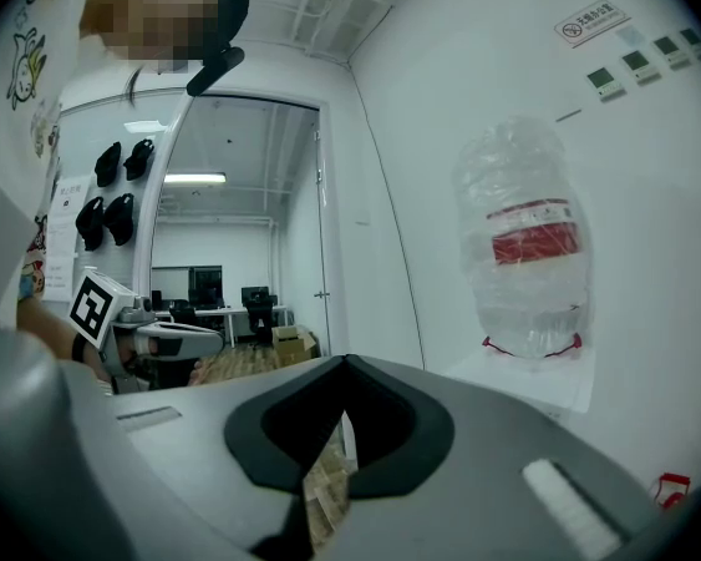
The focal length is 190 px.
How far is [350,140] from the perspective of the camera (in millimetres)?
1085

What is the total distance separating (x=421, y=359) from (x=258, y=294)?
129.17 inches

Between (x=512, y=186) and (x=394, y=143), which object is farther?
(x=394, y=143)

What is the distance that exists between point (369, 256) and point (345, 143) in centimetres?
78.0

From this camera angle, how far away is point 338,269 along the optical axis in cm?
98.5

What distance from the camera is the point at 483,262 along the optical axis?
324 mm

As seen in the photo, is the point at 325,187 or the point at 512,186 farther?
the point at 325,187

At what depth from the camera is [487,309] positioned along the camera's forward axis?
34.8cm

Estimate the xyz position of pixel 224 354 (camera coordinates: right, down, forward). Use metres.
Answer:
(-2.218, 1.353, 2.893)

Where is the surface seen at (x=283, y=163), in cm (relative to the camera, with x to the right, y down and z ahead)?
(-123.2, -210.5, 293.8)

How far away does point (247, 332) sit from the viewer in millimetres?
3785

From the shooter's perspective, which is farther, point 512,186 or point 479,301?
point 479,301

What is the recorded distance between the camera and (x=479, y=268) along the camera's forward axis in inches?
13.27

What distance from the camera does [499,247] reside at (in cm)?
28.3

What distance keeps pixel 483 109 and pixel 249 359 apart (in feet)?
12.020

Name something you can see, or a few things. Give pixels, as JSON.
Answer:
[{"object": "water dispenser", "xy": [537, 379]}]

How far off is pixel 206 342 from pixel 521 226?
1.585ft

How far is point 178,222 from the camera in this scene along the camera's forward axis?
321.3 cm
